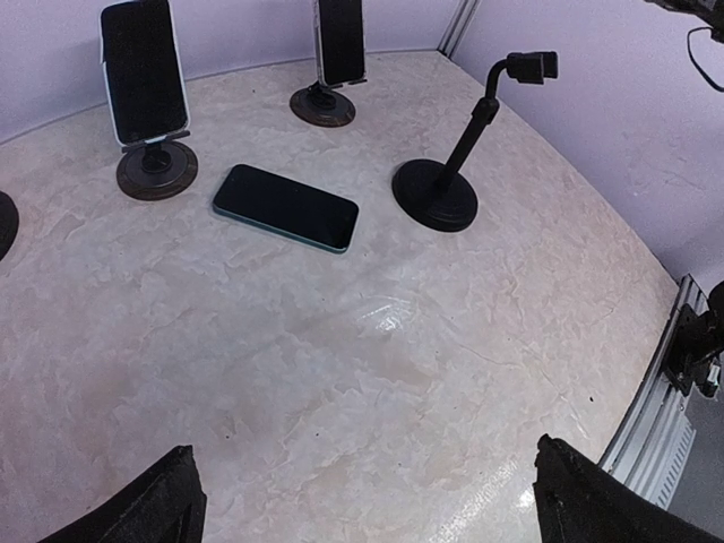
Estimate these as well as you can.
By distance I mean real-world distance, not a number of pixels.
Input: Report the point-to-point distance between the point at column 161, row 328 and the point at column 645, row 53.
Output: 33.1 in.
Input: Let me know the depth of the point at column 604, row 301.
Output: 19.1 in.
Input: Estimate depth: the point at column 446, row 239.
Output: 17.9 in.
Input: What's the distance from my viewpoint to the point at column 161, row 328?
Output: 12.0 in.
